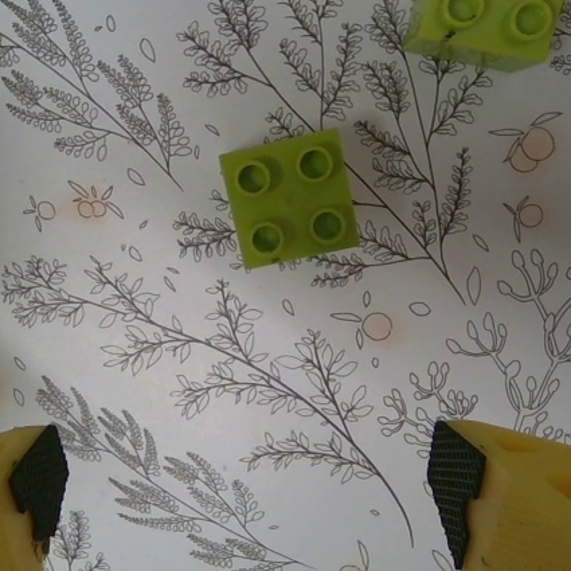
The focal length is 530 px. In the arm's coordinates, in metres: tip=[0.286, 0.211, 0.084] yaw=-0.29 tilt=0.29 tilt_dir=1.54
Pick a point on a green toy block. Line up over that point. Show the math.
Green toy block: pixel (286, 187)
Spot straight below the gripper: (263, 326)
Offset right in the picture: about 0.008 m
Offset up in the picture: about 0.044 m
Picture right, in the arm's axes = (cos(yaw), sin(yaw)) = (cos(-0.29), sin(-0.29)) = (0.958, -0.286)
Picture up, in the arm's axes = (-sin(yaw), cos(yaw)) = (0.286, 0.958)
Move = offset right * picture right + offset up * picture up = 0.008 * (0.958, -0.286) + 0.044 * (0.286, 0.958) = (0.020, 0.040) m
Target = tip + move = (0.286, 0.211) + (0.020, 0.040) = (0.306, 0.251) m
Distance to move = sqrt(0.020^2 + 0.040^2) = 0.045 m
Lined up already (within 0.02 m)? 0.045 >= 0.02, so no
